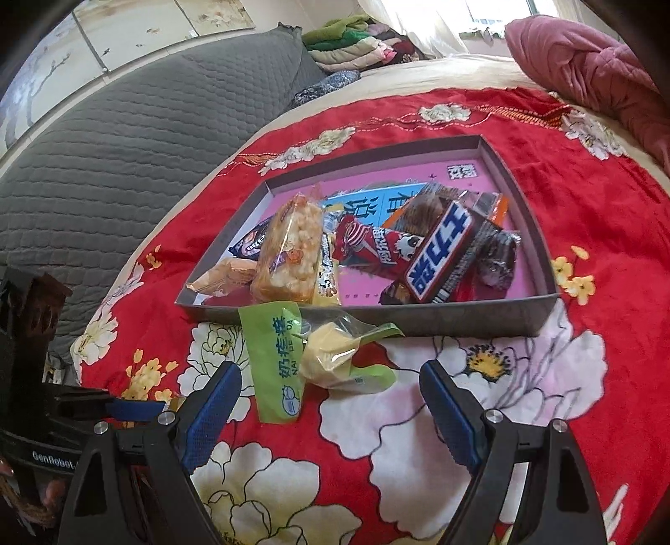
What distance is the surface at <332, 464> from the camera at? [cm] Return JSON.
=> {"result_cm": 11.4}
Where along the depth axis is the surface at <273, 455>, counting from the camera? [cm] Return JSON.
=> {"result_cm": 12.8}
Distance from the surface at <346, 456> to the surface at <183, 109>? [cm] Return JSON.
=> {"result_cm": 103.7}
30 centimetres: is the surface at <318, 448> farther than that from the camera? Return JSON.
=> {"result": false}
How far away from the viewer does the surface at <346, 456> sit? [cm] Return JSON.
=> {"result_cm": 11.5}
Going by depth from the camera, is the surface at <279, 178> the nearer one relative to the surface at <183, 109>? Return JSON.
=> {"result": true}
